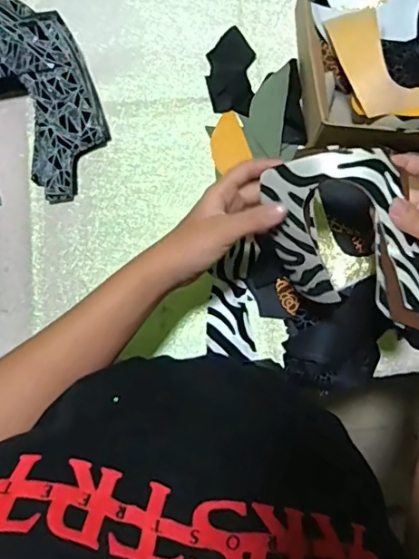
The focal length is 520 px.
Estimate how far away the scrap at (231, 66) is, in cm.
61.5
